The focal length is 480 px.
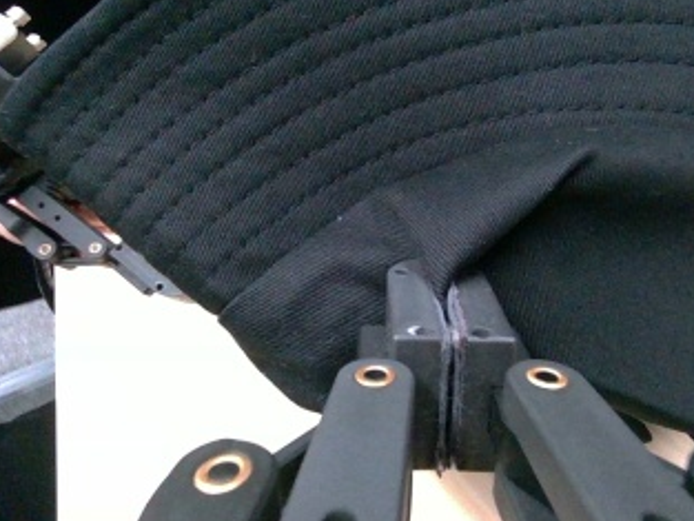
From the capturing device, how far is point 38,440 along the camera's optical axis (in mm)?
447

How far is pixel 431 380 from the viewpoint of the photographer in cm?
7.8

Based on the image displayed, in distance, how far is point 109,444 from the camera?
0.301 m

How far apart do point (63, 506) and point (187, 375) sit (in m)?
0.095

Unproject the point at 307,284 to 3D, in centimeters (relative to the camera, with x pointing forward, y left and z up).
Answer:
(10.6, 0.8, -0.5)

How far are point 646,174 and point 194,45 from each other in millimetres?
97

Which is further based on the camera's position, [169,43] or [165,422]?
[165,422]

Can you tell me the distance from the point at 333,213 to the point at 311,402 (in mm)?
48

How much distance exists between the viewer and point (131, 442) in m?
0.299

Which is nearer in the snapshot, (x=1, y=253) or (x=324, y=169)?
(x=324, y=169)

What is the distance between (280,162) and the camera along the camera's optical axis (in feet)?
0.355

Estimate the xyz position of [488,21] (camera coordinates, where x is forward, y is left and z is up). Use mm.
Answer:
(102, -31, 52)

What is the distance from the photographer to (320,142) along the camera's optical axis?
10.7 cm

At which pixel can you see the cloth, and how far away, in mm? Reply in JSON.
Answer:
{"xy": [468, 138], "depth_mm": 108}

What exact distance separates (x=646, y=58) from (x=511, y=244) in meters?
0.053

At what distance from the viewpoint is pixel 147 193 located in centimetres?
10.9

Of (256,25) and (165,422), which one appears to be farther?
(165,422)

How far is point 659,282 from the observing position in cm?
11.1
